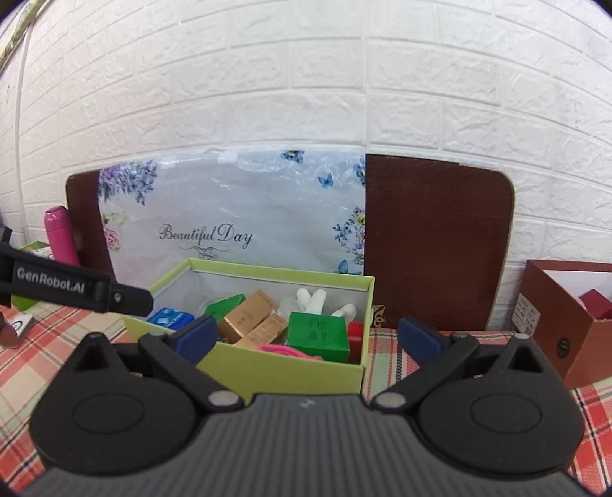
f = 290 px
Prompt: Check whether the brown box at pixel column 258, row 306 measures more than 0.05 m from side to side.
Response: no

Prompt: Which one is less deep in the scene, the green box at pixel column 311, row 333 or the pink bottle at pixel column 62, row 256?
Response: green box

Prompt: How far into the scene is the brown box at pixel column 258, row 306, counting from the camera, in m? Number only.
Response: 0.321

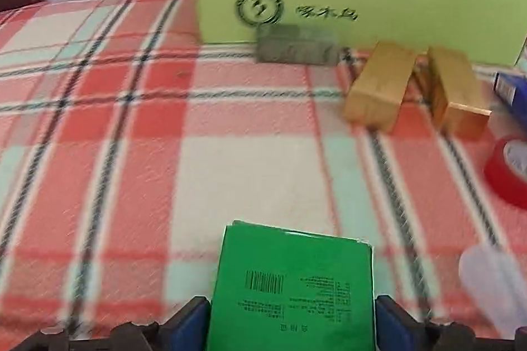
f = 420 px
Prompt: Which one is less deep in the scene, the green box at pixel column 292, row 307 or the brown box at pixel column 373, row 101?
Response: green box

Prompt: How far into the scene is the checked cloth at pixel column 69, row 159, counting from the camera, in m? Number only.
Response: 0.216

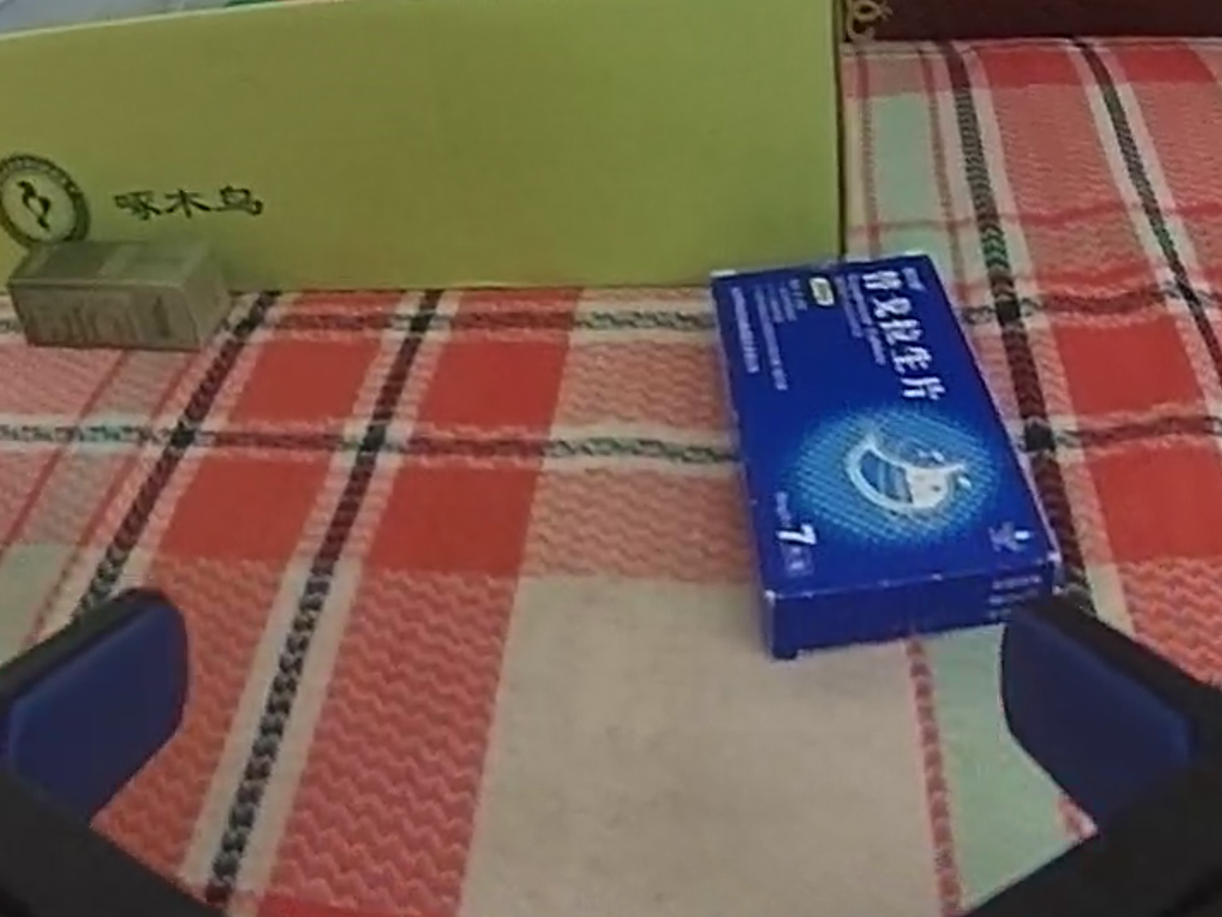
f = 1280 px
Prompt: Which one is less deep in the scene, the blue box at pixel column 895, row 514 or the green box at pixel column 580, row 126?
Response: blue box

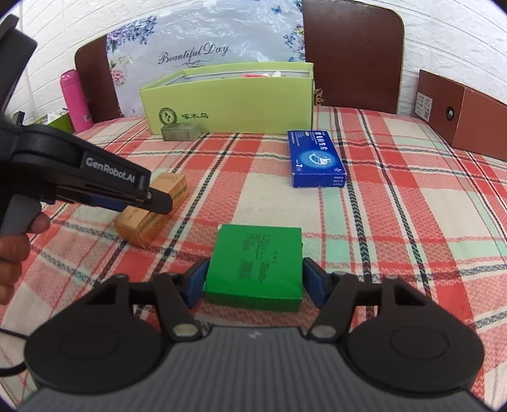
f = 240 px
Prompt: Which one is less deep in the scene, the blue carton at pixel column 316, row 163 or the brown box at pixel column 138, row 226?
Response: brown box

